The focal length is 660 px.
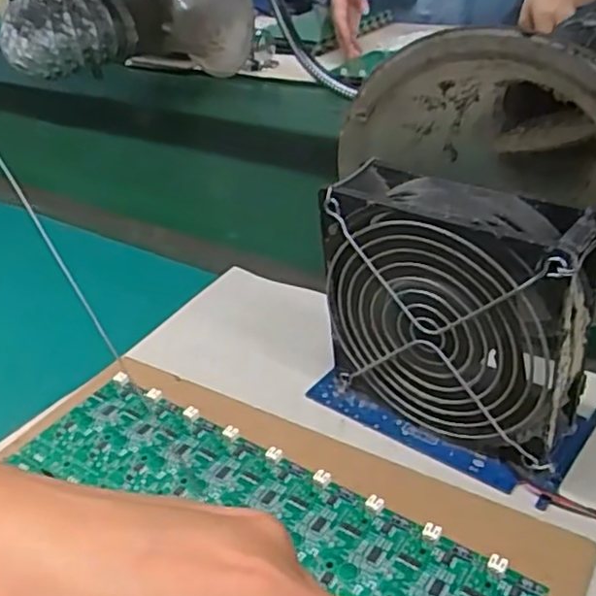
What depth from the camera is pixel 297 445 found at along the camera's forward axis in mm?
338

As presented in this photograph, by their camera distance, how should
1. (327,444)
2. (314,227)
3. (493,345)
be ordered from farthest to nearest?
1. (314,227)
2. (327,444)
3. (493,345)

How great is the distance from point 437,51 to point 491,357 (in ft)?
0.478

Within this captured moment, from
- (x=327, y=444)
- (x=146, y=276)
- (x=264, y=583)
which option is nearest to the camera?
(x=264, y=583)

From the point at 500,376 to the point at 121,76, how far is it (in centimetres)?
95.5

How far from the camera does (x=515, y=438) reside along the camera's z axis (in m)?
0.299

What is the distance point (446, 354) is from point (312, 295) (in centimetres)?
16.6

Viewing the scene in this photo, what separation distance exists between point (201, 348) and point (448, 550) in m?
0.208

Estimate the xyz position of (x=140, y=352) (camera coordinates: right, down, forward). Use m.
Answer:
(-0.099, 0.035, 0.416)

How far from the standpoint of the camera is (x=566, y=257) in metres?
0.240

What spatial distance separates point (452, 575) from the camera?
0.259 meters

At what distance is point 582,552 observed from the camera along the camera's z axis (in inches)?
10.62

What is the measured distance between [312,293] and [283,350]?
63 millimetres

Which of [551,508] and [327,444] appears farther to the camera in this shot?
[327,444]

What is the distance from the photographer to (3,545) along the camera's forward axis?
0.164 m

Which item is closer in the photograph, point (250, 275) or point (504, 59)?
point (504, 59)

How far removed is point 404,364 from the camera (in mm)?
321

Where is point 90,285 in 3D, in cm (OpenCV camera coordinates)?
(-15.1, -0.9, 48.0)

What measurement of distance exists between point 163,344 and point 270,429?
11.0cm

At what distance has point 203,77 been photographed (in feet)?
3.272

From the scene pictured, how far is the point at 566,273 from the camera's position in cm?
24.1

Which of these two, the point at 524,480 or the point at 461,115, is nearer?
the point at 524,480

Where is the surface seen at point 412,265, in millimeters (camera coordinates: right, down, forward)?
(50, -14, 288)
